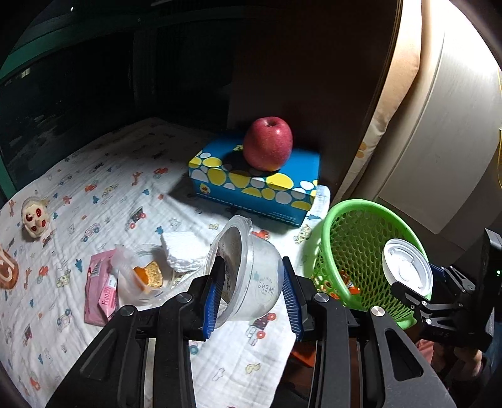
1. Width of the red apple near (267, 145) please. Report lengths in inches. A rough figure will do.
Approximately 3 in
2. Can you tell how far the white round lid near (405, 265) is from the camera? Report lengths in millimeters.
Approximately 190 mm
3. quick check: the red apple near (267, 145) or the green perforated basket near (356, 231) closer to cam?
The red apple
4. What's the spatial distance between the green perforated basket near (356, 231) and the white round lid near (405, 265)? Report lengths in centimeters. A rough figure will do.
Approximately 22 cm
